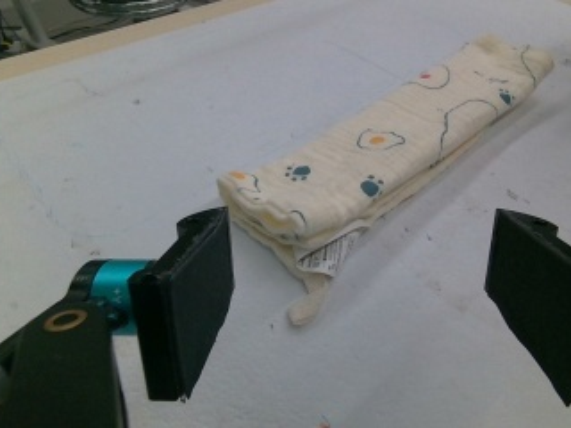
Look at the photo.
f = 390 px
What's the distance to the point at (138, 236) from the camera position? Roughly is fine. around 22 centimetres
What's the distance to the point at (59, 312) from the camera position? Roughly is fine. around 7 centimetres
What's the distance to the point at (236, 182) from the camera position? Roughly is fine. around 21 centimetres
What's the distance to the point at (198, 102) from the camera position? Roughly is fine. around 31 centimetres
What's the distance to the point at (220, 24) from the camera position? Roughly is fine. around 41 centimetres
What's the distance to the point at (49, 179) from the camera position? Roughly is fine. around 26 centimetres
